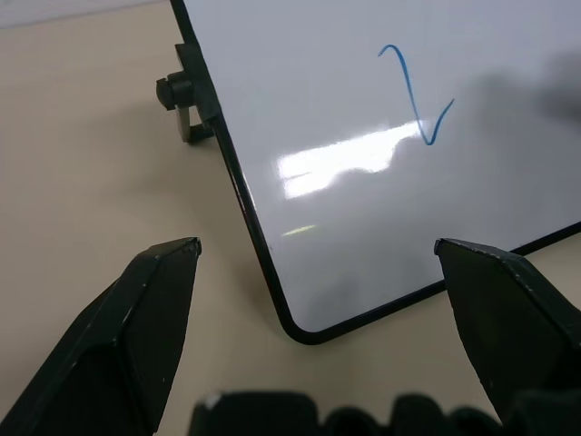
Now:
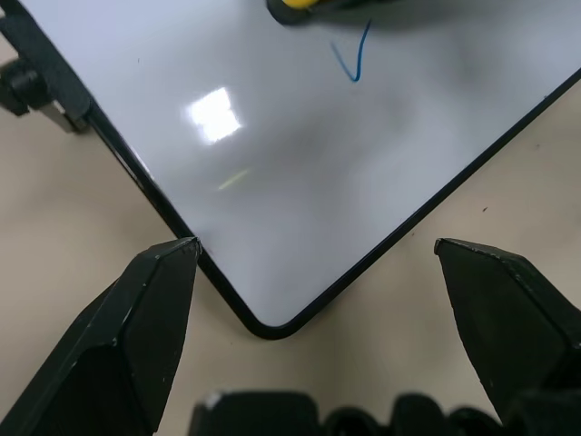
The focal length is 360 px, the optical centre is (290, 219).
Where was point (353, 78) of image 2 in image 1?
[428, 142]
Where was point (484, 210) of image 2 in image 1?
hidden
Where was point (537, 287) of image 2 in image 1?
on the gripper
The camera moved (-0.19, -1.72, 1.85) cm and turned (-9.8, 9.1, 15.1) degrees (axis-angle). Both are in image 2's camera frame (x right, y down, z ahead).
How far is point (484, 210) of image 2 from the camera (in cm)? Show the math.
Same point in image 1: hidden, so can't triangulate
Estimated depth: about 15.3 cm
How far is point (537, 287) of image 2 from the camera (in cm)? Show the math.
Same point in image 1: it moves with the camera, so can't triangulate
Estimated depth: about 6.9 cm
